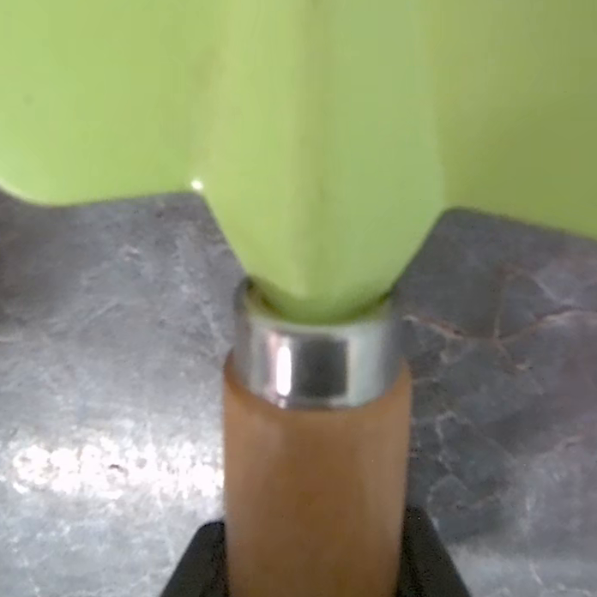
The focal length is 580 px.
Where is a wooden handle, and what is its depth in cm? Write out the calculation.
Pixel: (292, 588)
Endpoints: (227, 564), (398, 564)
Apparent size = 398 - 227 = 171 px
True size ~ 2.1 cm
Depth = focal length * true size / apparent size = 580 * 2.1 / 171 = 7.1 cm
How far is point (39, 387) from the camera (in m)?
0.10
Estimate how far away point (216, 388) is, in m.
0.10
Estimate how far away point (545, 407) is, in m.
0.09
